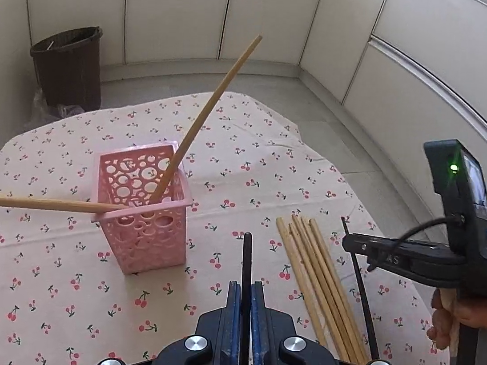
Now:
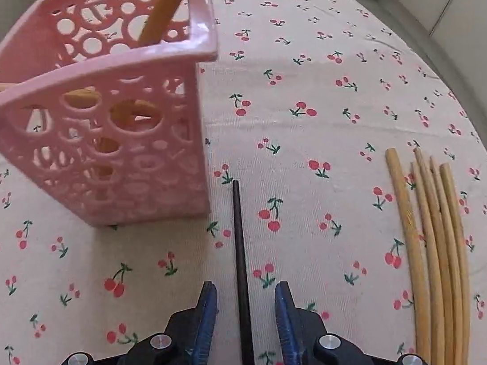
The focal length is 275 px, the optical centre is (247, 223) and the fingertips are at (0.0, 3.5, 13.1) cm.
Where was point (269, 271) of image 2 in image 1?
[218, 286]
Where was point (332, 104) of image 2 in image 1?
[244, 198]
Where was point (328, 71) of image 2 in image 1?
[242, 177]
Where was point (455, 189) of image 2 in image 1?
[321, 233]
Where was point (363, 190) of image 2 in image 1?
[264, 242]
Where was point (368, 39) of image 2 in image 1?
[269, 145]
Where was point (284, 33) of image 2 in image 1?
[215, 153]
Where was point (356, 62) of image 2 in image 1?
[259, 167]
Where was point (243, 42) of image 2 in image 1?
[191, 163]
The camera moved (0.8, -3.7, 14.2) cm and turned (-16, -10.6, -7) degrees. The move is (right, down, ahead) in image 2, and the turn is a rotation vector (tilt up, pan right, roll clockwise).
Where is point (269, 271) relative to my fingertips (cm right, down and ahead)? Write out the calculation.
Match in image 1: (218, 286)
Lens distortion: small
Corrected for the turn = (218, 286) rotated by (16, 10.6, 7) degrees = (267, 207)
Shift in y = 207 - 271 = -64 px
Pixels from centre = 207 - 223 = -16 px
Depth = (focal length · move down - pixels from centre · move ahead) / shift = (275 · (-3.7) - (-16) · 14.2) / (-64) = (-1017.5 - (-227.2)) / (-64) = -790.3 / (-64) = 12.3 cm
Right of the camera = (x - centre x) · depth / focal length = (269 - 247) · 12.3 / 275 = 1.0 cm
Down from the camera = (y - centre y) · depth / focal length = (271 - 223) · 12.3 / 275 = 2.1 cm
From the fingertips = (right, down, depth) - fingertips = (1.0, 2.1, 12.3) - (0.0, 3.5, 13.1) = (1.0, -1.4, -0.8) cm
Between the fingers? maybe
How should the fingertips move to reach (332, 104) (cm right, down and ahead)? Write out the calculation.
Match in image 1: (244, 198)
Lens distortion: too large to triangulate
Depth by eye ≈ 17.1 cm
Right of the camera ≈ 5.8 cm
Down from the camera ≈ -8.2 cm
From the fingertips = (right, down, depth) - fingertips = (5.8, -8.2, 17.1) - (0.0, 3.5, 13.1) = (5.8, -11.7, 4.0) cm
Between the fingers? no
